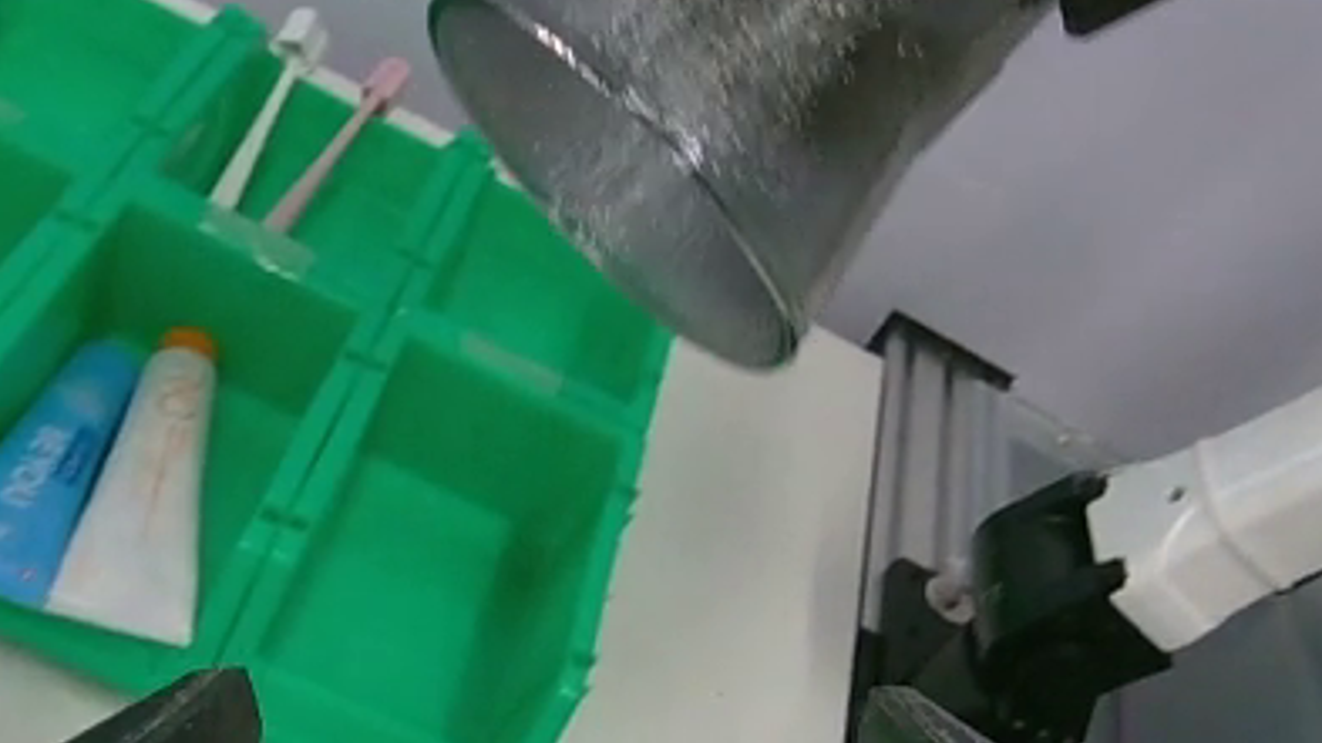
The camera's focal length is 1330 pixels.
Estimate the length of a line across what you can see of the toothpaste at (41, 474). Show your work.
Physical size ≈ 4.0 cm
Edge pixels: (1, 440), (82, 510)
Size in the image = √((82 − 1)² + (510 − 440)²) = 107 px
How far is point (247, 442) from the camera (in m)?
0.57
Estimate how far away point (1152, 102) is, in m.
0.71
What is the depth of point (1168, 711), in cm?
74.7
